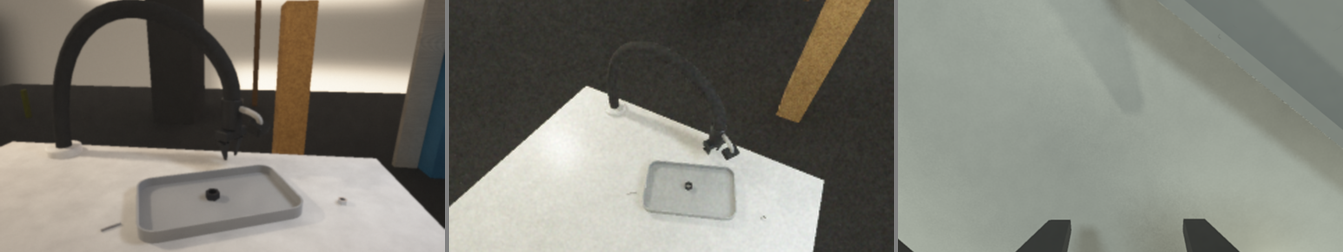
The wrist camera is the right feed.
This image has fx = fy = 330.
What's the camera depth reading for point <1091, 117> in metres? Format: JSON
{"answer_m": 0.112}
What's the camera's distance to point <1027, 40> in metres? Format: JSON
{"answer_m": 0.102}
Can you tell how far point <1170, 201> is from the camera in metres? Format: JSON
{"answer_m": 0.126}
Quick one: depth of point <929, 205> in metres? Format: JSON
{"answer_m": 0.127}
